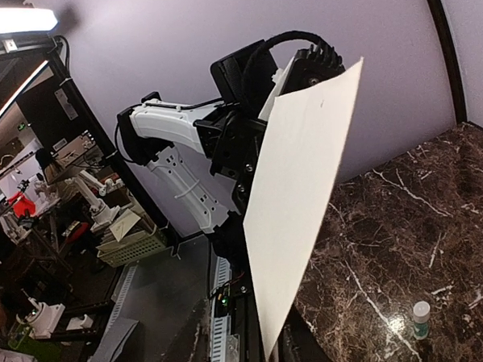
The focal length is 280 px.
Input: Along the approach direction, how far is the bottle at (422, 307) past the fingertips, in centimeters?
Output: 11.1
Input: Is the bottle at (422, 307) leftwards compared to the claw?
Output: No
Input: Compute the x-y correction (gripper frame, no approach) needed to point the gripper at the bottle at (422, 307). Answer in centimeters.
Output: right 23.1, then down 19.4
